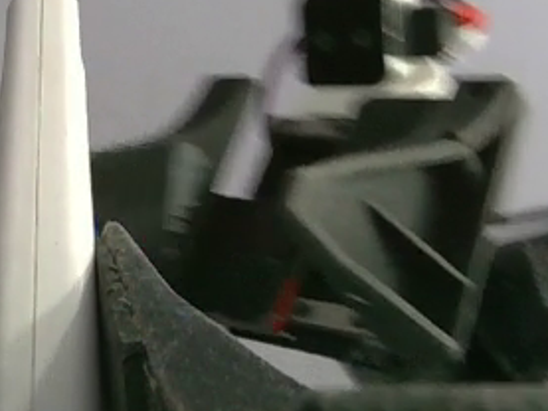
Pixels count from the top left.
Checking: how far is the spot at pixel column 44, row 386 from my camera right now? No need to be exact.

10 cm

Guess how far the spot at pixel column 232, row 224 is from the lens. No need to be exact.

33 cm

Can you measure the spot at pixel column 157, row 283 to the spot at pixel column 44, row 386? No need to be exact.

2 cm

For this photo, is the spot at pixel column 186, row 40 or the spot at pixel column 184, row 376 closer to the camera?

the spot at pixel column 184, row 376

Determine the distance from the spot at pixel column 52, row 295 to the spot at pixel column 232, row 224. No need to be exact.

22 cm

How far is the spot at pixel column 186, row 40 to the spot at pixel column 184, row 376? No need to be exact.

73 cm

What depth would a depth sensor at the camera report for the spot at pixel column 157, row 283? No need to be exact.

11 cm

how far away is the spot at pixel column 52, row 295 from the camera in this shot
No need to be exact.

11 cm

